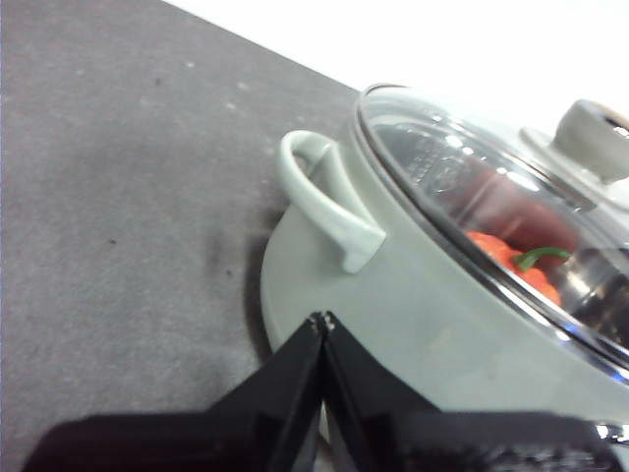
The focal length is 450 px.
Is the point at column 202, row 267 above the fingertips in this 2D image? Yes.
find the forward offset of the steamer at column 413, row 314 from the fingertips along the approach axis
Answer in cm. 4.9 centimetres.
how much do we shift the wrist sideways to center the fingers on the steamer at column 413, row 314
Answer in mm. Right by 35 millimetres.
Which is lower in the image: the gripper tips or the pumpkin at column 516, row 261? The gripper tips.
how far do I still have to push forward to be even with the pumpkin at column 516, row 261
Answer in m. 0.156 metres.
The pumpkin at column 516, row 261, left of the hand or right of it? Right.
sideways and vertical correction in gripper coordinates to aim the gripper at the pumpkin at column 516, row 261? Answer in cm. Right by 12.2 centimetres, down by 4.3 centimetres.
